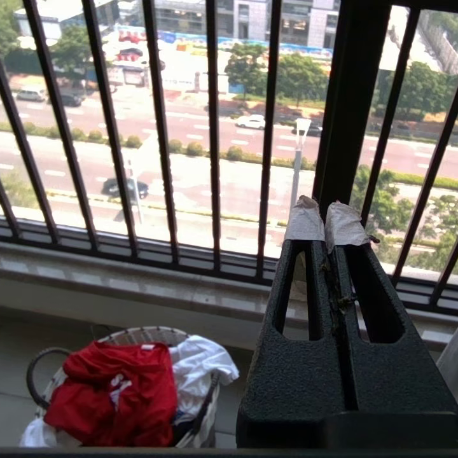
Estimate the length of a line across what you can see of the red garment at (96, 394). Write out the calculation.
True span ≈ 26.6 cm
Opposite edges: (53, 393), (175, 396)
Span in pixels = √((175 - 53)² + (396 - 393)²) = 122 px
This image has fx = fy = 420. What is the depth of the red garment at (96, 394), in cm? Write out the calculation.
Distance from the camera = focal length · true span / span in pixels = 420 · 26.6 / 122 = 91.6 cm
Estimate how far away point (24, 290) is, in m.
1.298
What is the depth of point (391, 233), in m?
1.123
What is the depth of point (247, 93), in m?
0.918
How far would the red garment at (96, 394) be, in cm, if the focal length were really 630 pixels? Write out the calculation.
Distance from the camera = focal length · true span / span in pixels = 630 · 26.6 / 122 = 137.4 cm
